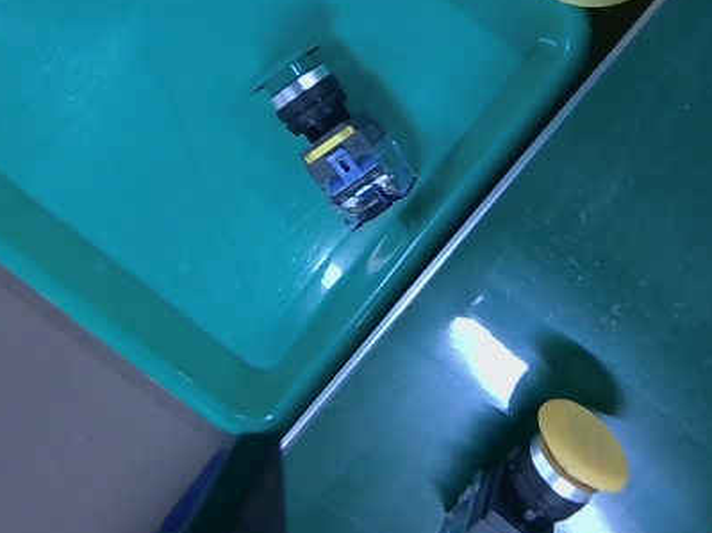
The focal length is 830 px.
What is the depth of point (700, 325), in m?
0.304
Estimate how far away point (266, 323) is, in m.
0.393
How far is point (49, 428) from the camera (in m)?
0.414
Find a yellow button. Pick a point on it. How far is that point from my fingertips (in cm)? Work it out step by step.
Where the fingertips would meet: at (528, 444), depth ≈ 16.0 cm
Yellow button: at (584, 450), depth ≈ 29.2 cm
Ahead = object depth − fingertip depth = 29.2 − 16.0 = 13.2 cm
Right of the fingertips ≈ 2.9 cm
Down from the fingertips ≈ 4.9 cm
Distance = √(ahead² + right² + down²) = √(13.2² + 2.9² + 4.9²) = 14.4 cm
